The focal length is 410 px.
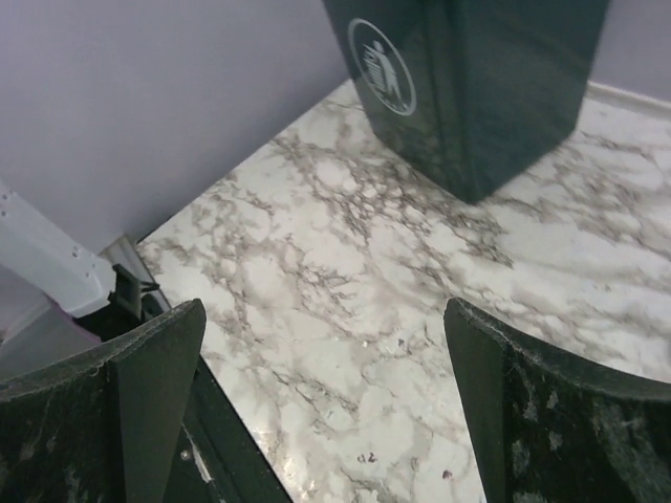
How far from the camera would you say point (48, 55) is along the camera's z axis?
0.592 metres

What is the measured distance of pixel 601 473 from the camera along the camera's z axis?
2.46 inches

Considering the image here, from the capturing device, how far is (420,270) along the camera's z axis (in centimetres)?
55.7

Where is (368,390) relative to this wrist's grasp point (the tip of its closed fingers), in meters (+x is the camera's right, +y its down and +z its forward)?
(0.041, 0.141, 0.335)

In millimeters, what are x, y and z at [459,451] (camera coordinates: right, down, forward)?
(124, 202, 419)

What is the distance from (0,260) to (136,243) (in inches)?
15.30

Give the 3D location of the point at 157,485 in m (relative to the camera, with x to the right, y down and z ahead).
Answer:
(-0.049, 0.063, 0.111)

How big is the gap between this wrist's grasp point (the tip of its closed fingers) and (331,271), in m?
0.452

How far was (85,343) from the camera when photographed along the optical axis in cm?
67.3

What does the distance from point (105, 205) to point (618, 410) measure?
33.41 inches

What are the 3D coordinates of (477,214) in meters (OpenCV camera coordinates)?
(0.197, -0.057, 0.581)

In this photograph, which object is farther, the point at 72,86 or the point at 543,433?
the point at 72,86

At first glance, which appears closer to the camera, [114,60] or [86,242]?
[114,60]

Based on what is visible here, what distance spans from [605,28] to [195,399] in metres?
0.791

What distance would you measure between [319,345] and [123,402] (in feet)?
1.485

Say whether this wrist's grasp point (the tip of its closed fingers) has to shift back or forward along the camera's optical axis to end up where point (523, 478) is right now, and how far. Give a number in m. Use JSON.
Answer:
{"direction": "back", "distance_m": 0.063}

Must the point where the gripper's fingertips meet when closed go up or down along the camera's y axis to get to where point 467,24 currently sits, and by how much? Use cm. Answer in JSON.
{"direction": "up", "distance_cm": 22.7}

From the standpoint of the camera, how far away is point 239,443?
1.626 feet

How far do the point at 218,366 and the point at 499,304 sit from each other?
38.1cm

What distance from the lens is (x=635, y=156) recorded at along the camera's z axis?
55.7cm

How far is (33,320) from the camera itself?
748mm

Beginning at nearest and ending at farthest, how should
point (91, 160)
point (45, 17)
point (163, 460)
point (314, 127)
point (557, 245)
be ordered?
point (163, 460), point (557, 245), point (45, 17), point (91, 160), point (314, 127)

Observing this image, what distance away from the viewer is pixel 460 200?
1.981ft

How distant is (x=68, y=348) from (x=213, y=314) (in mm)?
274

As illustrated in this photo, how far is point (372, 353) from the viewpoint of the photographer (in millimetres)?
510

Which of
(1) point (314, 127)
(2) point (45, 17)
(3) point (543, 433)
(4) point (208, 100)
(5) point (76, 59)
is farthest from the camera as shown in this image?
(1) point (314, 127)

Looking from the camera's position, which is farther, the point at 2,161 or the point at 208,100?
the point at 208,100
